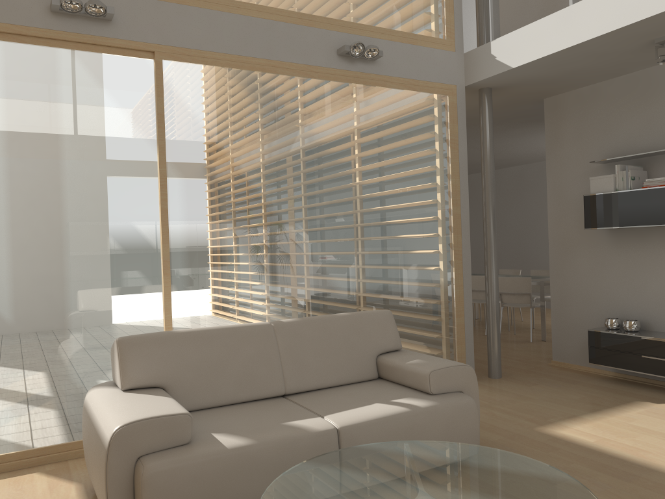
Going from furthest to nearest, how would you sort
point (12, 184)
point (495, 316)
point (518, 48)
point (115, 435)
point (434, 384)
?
point (495, 316) → point (518, 48) → point (12, 184) → point (434, 384) → point (115, 435)

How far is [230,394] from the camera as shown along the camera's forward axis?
10.4 ft

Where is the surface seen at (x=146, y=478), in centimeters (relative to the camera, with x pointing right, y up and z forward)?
(-76, -94, 236)

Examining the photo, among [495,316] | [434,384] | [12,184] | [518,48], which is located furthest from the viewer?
[495,316]

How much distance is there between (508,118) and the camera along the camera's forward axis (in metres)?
6.73

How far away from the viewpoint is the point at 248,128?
4235 mm

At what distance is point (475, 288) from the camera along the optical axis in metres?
7.96

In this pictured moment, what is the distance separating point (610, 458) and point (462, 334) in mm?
1977

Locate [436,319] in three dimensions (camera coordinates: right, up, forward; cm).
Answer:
(91, -62, 507)

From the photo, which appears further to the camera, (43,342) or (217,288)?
(217,288)

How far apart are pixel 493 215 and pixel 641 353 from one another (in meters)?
1.69

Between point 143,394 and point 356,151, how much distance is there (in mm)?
2626

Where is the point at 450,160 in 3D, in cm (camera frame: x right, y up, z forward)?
(106, 80, 517)

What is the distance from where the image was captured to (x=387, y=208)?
4.83 meters

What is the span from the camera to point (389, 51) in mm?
4862

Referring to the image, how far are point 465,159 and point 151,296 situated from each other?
3.01m

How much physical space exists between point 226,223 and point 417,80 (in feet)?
7.08

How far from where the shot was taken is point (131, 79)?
12.7 ft

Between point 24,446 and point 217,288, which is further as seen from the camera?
point 217,288

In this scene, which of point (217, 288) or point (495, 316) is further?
point (495, 316)

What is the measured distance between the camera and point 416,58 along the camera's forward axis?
16.4 feet

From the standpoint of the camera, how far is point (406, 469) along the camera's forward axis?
2.33 meters

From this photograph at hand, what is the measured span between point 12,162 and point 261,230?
1663mm
